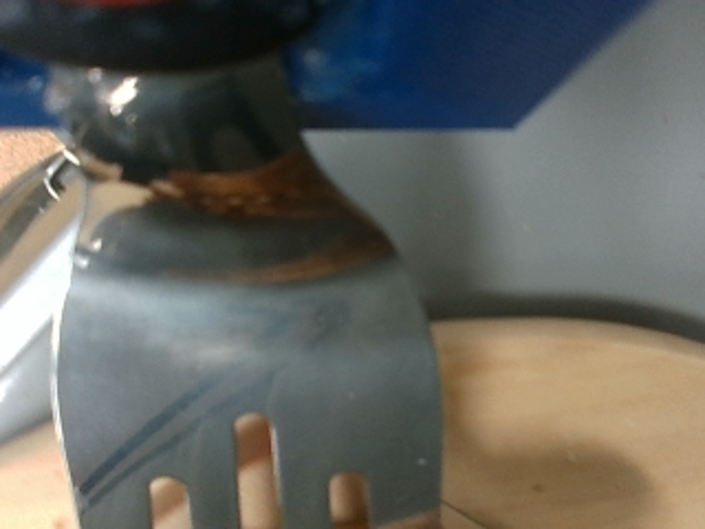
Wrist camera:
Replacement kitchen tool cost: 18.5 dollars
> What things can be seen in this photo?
There is a slotted metal spatula, a pale wooden surface, a blue part at the top, a shiny metal object on the left and a grey surface behind.
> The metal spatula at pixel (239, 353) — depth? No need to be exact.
~0.08 m
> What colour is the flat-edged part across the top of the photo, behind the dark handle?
It is blue.
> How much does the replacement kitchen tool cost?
The replacement kitchen tool costs 18.5 dollars.
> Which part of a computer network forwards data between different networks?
A router
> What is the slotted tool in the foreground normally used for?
It is normally used for flipping or lifting food while cooking.
